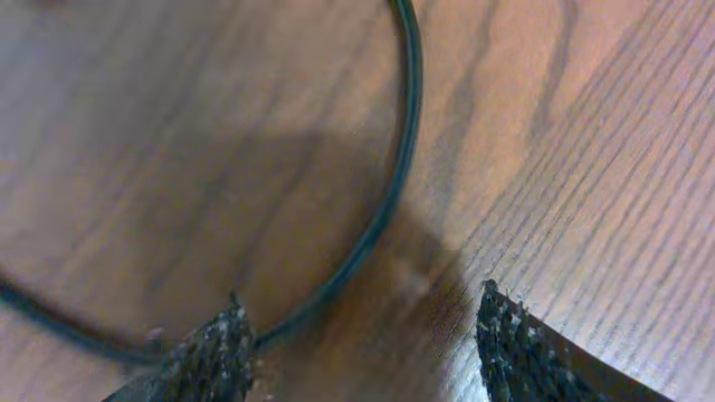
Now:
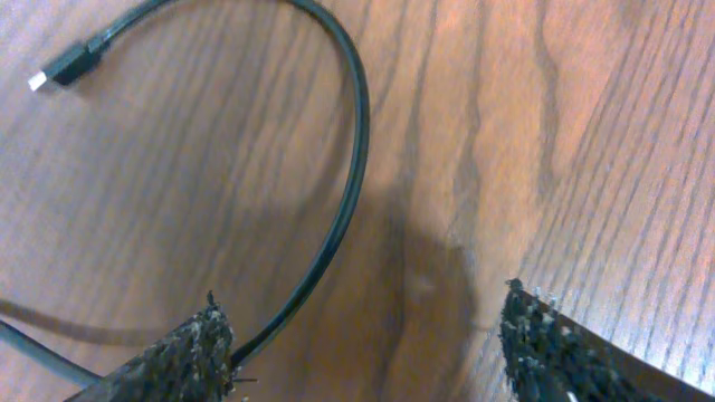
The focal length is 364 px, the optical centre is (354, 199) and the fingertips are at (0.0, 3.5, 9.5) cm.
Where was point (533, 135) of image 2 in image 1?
[538, 73]
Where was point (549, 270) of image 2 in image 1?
[521, 211]
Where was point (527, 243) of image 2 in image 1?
[507, 183]
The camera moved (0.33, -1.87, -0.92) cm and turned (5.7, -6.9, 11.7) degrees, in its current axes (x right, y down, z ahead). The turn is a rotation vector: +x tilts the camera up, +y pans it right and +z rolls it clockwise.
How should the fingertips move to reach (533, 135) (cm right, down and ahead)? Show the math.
Same point in image 1: (538, 73)
Lens distortion: small
Without the rotation = (538, 73) rotated by (-5.7, 6.9, -11.7) degrees = (561, 65)
Disparity in y = 65 − 135 = -70 px
Pixels from centre = 65 − 199 = -134 px
Depth = (focal length × move down − pixels from centre × move ahead) / disparity = (364 × (-1.87) − (-134) × (-0.92)) / (-70) = (-680.68 − 123.28) / (-70) = -803.96 / (-70) = 11.5 cm
Right of the camera = (x − centre x) × depth / focal length = (533 − 354) × 11.5 / 364 = 5.7 cm
Down from the camera = (y − centre y) × depth / focal length = (135 − 199) × 11.5 / 364 = -2.0 cm
From the fingertips = (right, down, depth) − fingertips = (5.7, -2.0, 11.5) − (0.0, 3.5, 9.5) = (5.7, -5.5, 2.0) cm
Between the fingers? no
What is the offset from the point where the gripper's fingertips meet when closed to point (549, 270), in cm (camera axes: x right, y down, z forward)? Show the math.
Same point in image 1: (521, 211)
Lens distortion: small
Without the rotation = (521, 211) rotated by (-5.7, 6.9, -11.7) degrees = (581, 208)
Disparity in y = 208 − 270 = -62 px
Pixels from centre = 208 − 199 = 9 px
Depth = (focal length × move down − pixels from centre × move ahead) / disparity = (364 × (-1.87) − 9 × (-0.92)) / (-62) = (-680.68 − (-8.28)) / (-62) = -672.4 / (-62) = 10.8 cm
Right of the camera = (x − centre x) × depth / focal length = (549 − 354) × 10.8 / 364 = 5.8 cm
Down from the camera = (y − centre y) × depth / focal length = (270 − 199) × 10.8 / 364 = 2.1 cm
From the fingertips = (right, down, depth) − fingertips = (5.8, 2.1, 10.8) − (0.0, 3.5, 9.5) = (5.8, -1.4, 1.3) cm
Between the fingers? no
